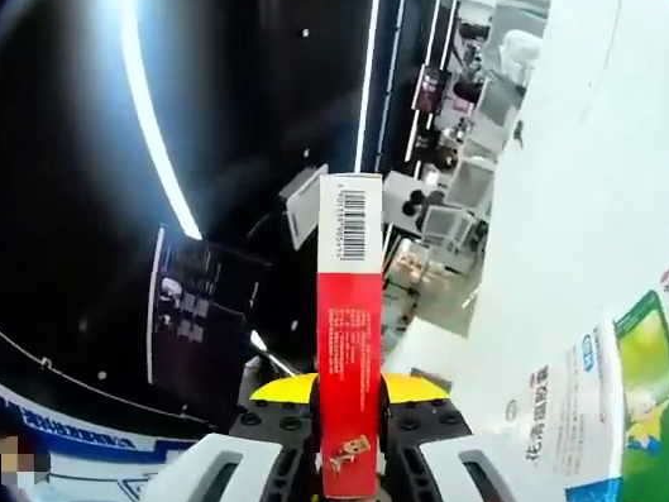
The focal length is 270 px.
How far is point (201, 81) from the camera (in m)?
1.556
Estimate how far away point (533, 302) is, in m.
0.302
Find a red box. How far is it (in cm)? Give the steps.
Location: (349, 225)
Endpoints: (318, 336), (380, 336)
Apparent span = 380 − 318 = 62 px
Physical span ≈ 2.4 cm
Distance from the camera = focal length × physical span / apparent span = 270 × 2.4 / 62 = 10.5 cm
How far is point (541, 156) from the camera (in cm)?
43.1
